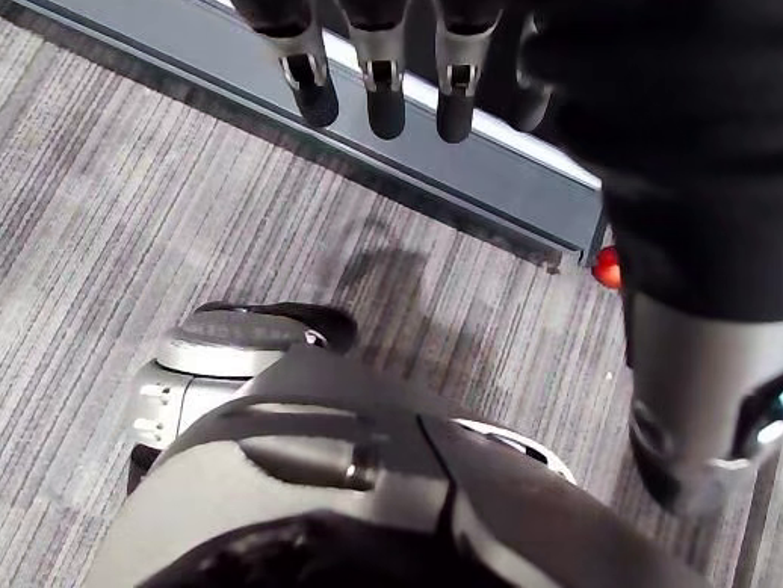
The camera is 581 mm above the floor.
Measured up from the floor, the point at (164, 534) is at 462 mm.
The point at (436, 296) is 0 mm above the floor.
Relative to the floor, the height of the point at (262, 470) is 466 mm.
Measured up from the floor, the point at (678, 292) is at 515 mm.
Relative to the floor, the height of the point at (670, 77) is 535 mm.
